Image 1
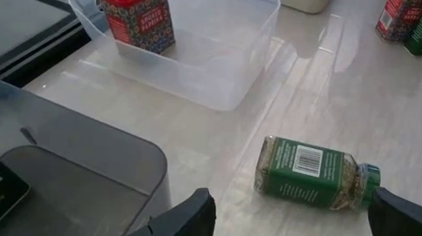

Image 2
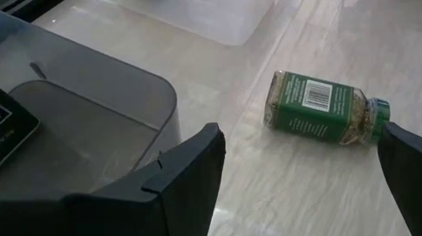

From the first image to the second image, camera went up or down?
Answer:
Down
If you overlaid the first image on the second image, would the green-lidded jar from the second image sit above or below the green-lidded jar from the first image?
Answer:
Above
